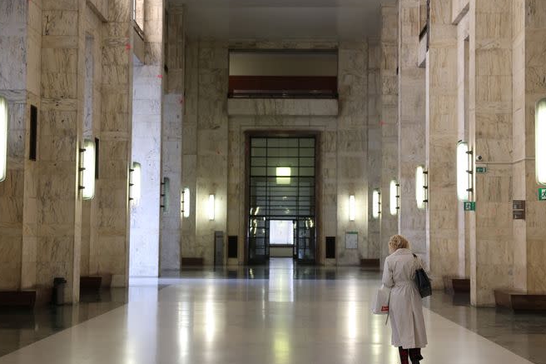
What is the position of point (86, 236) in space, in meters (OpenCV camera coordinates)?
(-4.62, 1.36, 20.84)

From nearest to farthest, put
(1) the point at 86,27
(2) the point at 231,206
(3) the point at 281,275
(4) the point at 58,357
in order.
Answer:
1. (4) the point at 58,357
2. (1) the point at 86,27
3. (3) the point at 281,275
4. (2) the point at 231,206

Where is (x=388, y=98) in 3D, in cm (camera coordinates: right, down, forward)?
(420, -303, 3044)

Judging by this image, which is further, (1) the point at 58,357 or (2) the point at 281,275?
(2) the point at 281,275

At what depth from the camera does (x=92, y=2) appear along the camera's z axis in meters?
20.0

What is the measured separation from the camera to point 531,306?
14.9m

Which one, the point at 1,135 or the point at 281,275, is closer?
the point at 1,135

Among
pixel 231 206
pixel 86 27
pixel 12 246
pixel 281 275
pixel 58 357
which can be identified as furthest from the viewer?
pixel 231 206

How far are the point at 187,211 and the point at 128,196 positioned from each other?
12.7m

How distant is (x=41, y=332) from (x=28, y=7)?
6.61 meters

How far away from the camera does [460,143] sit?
1822cm

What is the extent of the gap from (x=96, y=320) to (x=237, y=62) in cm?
2893

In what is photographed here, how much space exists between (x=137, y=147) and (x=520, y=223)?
44.0ft

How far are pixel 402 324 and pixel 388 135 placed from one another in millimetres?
22761

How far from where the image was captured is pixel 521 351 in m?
10.3

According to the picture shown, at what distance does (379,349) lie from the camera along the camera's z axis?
1044 centimetres

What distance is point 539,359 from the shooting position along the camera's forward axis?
9659mm

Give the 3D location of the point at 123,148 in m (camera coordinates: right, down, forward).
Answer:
(-3.81, -0.85, 21.38)

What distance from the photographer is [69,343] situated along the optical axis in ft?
35.1

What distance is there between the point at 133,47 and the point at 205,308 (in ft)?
35.6

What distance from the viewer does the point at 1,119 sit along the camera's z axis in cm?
1211

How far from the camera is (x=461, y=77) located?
20514 mm

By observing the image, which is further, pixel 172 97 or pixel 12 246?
pixel 172 97
